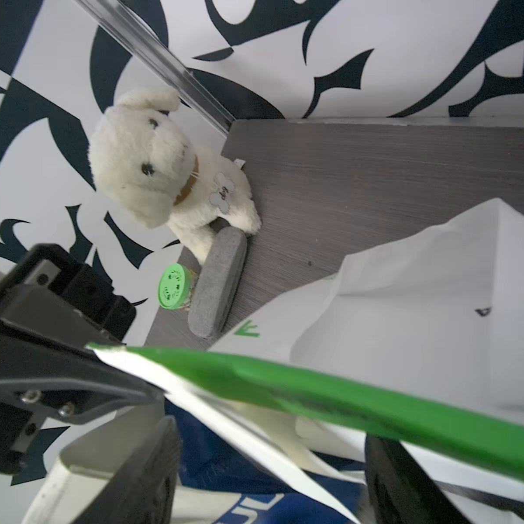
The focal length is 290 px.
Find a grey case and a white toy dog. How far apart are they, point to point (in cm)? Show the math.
Grey case: pixel (215, 280), depth ≈ 41.9 cm
White toy dog: pixel (156, 167), depth ≈ 32.8 cm
Offset in the image plane ≈ 13.2 cm
Depth offset = 41.9 - 32.8 = 9.1 cm
Total distance = √(offset in the image plane² + depth offset²) = √(13.2² + 9.1²) = 16.0 cm
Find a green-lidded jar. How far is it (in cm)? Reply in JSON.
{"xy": [174, 285], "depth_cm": 45.4}
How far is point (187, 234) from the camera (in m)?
0.44
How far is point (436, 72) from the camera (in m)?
0.30
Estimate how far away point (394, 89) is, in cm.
34.6
